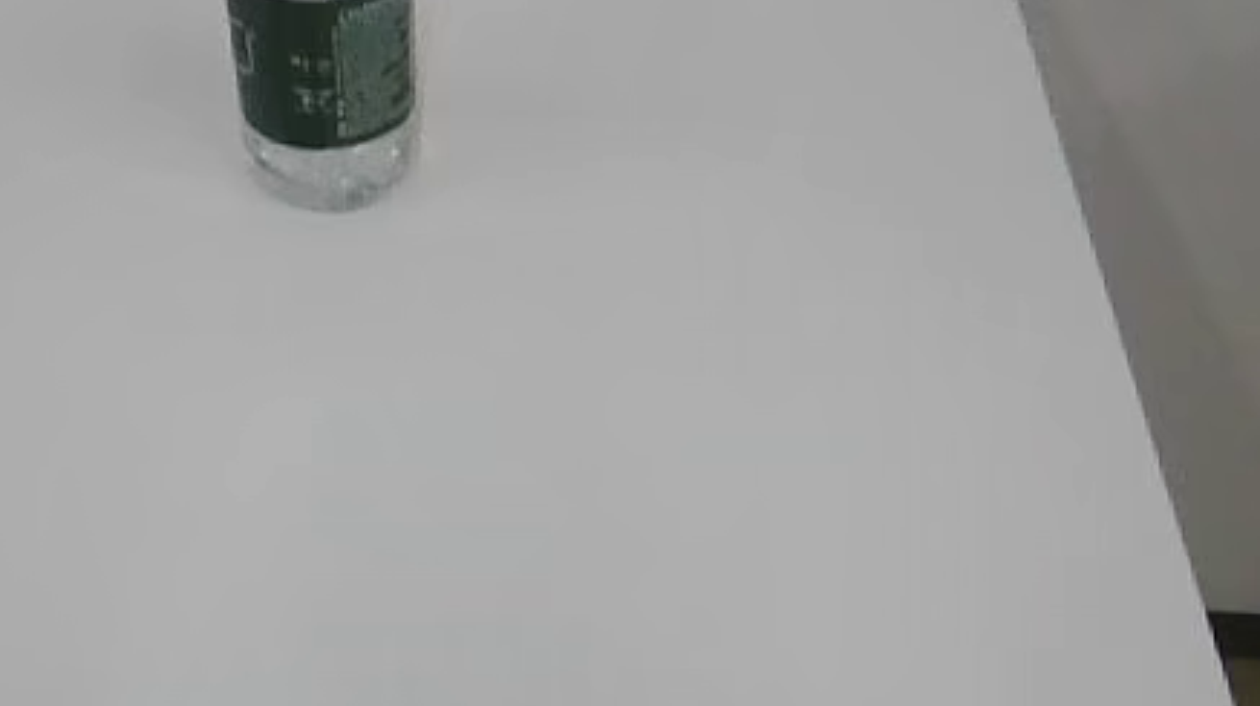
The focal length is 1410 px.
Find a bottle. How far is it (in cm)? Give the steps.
Pixel: (318, 59)
Edges: (231, 63), (413, 55)
Apparent size = √((413 - 231)² + (63 - 55)²) = 182 px
Actual size ≈ 6.0 cm
Depth = focal length × actual size / apparent size = 1410 × 6.0 / 182 = 46.5 cm
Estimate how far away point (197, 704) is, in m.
0.387
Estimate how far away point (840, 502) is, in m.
0.439
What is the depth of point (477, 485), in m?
0.436
